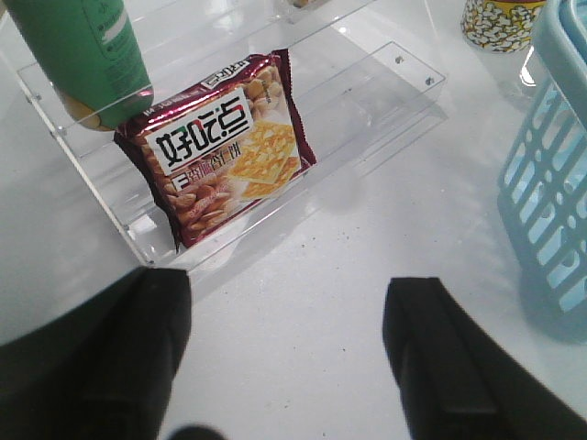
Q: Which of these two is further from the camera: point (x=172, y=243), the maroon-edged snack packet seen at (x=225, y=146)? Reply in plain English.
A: It's point (x=172, y=243).
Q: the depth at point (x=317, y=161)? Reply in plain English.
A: That's 45.0 cm.
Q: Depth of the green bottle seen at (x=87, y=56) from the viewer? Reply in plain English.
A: Close to 28.4 cm.
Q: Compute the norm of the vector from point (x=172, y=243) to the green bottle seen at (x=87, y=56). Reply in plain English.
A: About 17.3 cm apart.
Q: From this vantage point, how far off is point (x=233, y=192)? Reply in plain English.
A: Point (x=233, y=192) sits about 37.2 cm away.
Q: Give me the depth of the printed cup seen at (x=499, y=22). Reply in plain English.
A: It's about 50.3 cm away.
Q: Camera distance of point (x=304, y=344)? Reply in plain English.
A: 35.1 cm or so.
